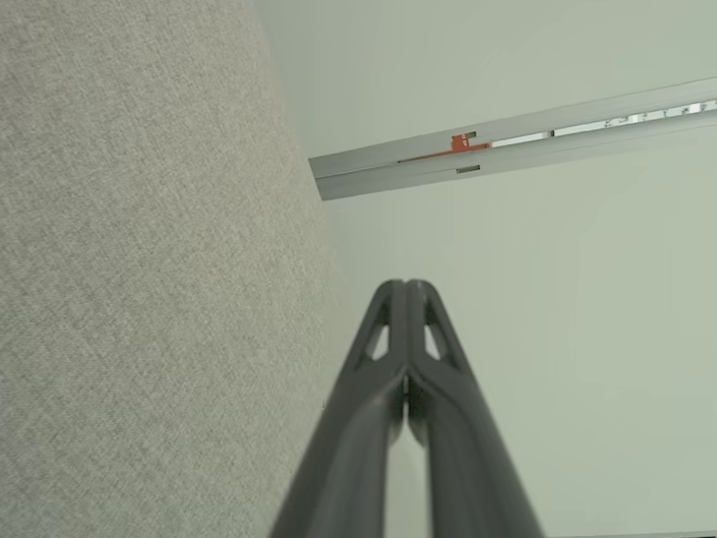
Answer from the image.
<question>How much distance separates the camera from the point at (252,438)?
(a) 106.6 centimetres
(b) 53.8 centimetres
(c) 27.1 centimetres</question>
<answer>(c)</answer>
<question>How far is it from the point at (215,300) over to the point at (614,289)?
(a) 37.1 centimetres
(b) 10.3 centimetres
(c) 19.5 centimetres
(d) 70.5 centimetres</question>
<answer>(d)</answer>
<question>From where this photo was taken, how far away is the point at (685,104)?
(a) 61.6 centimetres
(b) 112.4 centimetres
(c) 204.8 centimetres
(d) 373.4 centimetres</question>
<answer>(a)</answer>
